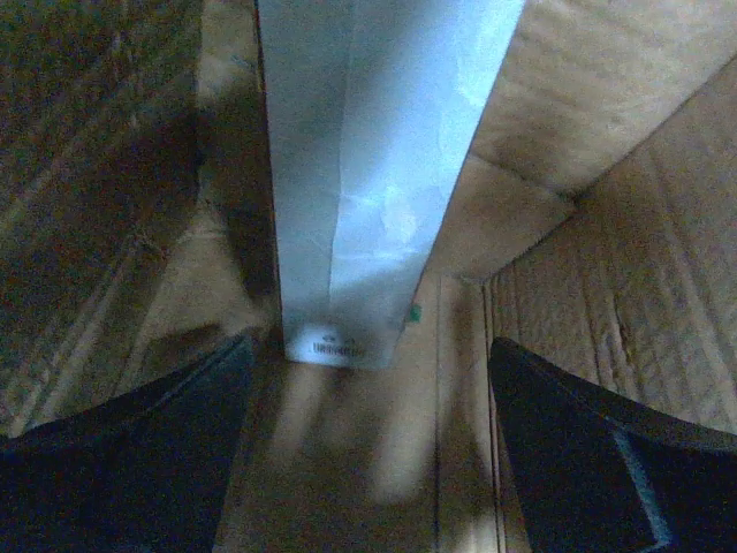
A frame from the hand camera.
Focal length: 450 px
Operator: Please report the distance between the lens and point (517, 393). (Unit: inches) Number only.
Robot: 4.7
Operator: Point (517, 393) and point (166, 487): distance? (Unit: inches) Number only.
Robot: 3.4
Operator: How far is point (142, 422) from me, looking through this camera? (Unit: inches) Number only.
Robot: 3.2
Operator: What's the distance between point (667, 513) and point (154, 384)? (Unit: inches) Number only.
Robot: 3.8
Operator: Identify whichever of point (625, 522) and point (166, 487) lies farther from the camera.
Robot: point (166, 487)
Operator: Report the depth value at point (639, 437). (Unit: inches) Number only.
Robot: 2.6
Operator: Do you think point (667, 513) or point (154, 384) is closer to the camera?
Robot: point (667, 513)
